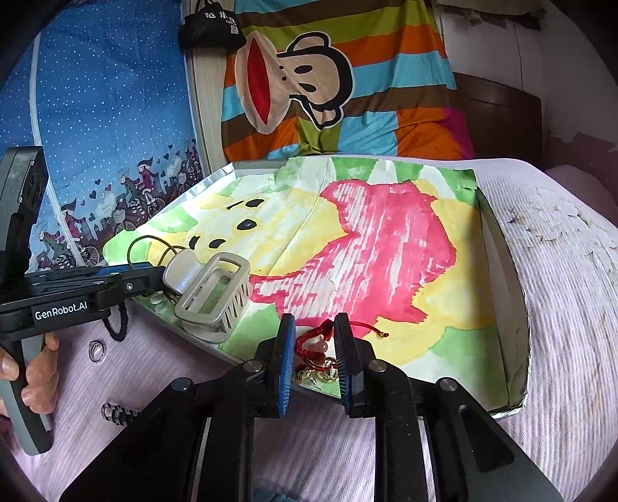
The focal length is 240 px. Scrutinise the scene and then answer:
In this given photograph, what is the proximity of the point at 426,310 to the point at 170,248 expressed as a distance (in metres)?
0.255

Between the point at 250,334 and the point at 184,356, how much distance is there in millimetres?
51

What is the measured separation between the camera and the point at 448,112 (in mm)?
895

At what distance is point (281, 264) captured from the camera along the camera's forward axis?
0.201 m

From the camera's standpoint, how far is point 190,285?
0.486ft

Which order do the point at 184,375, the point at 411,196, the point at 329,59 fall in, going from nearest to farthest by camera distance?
1. the point at 184,375
2. the point at 411,196
3. the point at 329,59

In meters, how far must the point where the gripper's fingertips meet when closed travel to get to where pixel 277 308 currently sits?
0.045

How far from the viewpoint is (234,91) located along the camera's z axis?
3.415ft

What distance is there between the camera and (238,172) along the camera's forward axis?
1.108 feet

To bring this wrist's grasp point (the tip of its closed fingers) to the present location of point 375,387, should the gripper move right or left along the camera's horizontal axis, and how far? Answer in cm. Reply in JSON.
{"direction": "right", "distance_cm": 2.0}

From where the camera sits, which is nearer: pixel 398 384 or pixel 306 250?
pixel 398 384

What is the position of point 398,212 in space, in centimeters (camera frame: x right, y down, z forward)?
(9.0, -4.9, 23.0)

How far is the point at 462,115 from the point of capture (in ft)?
3.032

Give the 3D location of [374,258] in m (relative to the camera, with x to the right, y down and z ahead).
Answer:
(0.054, -0.002, 0.196)

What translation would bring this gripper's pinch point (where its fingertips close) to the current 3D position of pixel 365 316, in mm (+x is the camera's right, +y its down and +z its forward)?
(36, 2, 25)

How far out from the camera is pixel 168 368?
0.424ft

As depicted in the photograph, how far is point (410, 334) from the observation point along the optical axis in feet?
0.460

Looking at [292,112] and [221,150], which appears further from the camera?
[221,150]

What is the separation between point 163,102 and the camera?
704mm

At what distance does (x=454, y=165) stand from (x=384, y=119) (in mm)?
864

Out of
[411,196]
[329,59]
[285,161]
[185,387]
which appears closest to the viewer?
[185,387]

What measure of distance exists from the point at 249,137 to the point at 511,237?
4.098 feet

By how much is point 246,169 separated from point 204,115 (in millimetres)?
1043

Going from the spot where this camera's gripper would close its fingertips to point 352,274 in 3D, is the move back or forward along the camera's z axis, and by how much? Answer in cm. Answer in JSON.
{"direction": "forward", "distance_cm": 5.4}

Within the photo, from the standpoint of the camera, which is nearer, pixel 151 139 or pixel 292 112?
pixel 151 139

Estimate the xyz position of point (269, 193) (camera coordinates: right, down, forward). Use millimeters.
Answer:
(-54, -86, 296)

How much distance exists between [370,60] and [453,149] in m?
0.682
